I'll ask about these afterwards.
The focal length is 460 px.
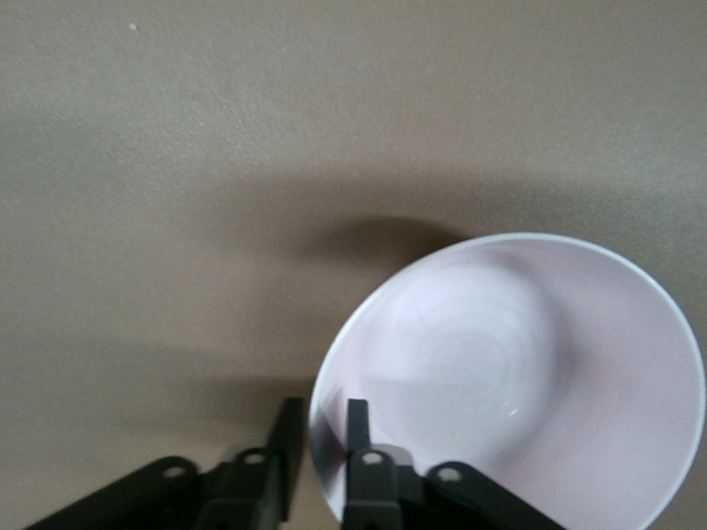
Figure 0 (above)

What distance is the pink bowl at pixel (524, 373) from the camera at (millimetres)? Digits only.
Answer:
160
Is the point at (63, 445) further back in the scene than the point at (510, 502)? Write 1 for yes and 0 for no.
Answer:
1
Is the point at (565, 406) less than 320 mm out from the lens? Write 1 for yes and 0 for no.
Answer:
1
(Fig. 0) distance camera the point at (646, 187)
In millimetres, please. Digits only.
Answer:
166
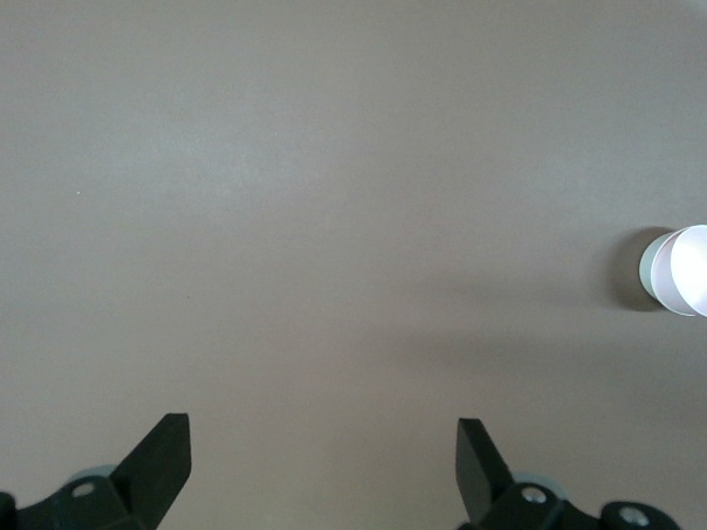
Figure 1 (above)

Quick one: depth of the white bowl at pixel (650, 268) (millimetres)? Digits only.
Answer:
596
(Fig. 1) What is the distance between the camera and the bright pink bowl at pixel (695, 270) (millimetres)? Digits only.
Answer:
573
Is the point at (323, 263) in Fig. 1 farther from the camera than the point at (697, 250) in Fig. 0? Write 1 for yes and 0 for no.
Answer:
1
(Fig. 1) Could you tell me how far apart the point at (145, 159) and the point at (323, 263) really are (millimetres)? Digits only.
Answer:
282
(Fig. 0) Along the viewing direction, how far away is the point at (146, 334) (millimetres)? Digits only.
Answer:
168
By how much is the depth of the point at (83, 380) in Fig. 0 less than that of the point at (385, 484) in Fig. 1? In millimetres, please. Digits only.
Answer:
490
